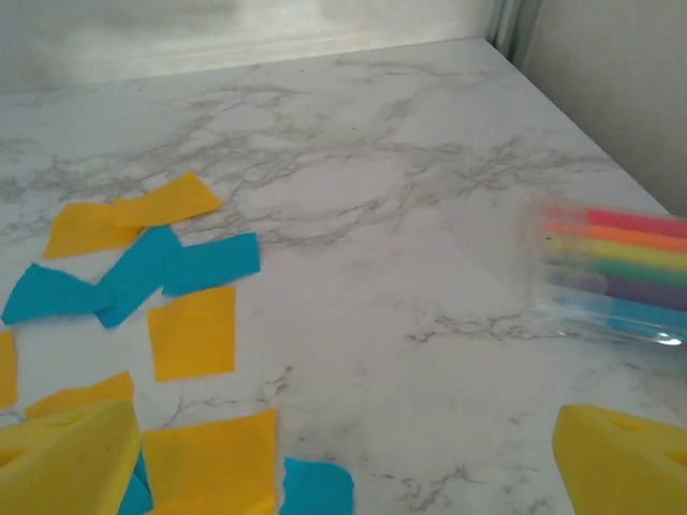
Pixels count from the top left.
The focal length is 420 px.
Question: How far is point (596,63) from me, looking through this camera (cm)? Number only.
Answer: 35.2

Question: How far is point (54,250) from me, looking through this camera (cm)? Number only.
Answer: 26.9

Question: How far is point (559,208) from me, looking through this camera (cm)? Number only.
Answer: 25.9

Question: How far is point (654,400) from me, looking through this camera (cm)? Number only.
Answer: 20.0

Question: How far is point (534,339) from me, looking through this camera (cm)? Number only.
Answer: 22.3

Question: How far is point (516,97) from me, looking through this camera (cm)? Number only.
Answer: 38.3

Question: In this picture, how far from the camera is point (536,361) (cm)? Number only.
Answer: 21.5

